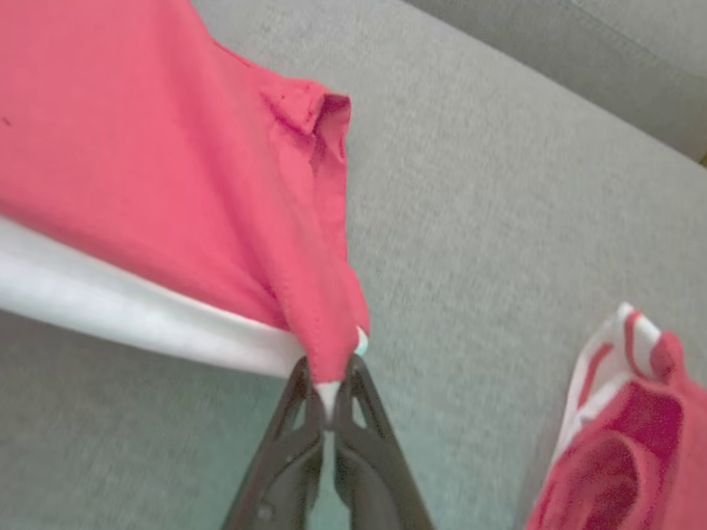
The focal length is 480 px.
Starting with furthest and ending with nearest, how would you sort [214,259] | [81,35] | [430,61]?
[430,61] → [81,35] → [214,259]

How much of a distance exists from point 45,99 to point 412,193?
0.134 metres

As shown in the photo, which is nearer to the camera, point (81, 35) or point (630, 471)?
point (630, 471)

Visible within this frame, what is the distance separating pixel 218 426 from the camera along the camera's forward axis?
13.7 cm

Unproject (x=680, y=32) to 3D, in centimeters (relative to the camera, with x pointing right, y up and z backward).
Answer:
(26.7, 18.9, -42.5)

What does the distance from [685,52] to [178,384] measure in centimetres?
48.0

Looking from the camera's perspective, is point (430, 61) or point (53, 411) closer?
point (53, 411)

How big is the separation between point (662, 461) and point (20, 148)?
19.9 cm

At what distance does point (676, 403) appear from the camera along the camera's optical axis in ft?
0.419

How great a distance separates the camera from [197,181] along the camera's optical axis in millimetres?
135

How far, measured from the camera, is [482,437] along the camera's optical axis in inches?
6.36

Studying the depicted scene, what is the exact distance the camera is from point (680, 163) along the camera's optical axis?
0.999 ft

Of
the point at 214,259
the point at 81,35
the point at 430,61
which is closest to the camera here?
the point at 214,259

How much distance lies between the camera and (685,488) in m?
0.118

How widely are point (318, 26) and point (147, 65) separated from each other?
0.343ft

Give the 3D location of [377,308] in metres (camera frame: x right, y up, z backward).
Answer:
(0.009, -0.016, -0.171)

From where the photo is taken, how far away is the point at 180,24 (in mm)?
171

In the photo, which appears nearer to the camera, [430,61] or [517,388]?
[517,388]

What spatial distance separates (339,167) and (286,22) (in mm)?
93

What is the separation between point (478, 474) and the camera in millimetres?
155

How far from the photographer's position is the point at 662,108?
43.6cm

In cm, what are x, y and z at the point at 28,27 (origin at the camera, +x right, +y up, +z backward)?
(-11.1, 8.1, -16.4)
